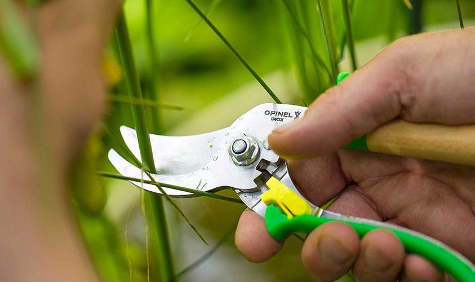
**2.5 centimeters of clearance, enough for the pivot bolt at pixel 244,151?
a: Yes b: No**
a

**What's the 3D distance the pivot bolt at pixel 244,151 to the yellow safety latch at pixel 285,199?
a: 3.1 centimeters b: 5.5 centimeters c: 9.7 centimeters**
a

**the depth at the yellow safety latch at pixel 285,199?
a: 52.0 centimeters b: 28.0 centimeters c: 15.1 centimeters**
b

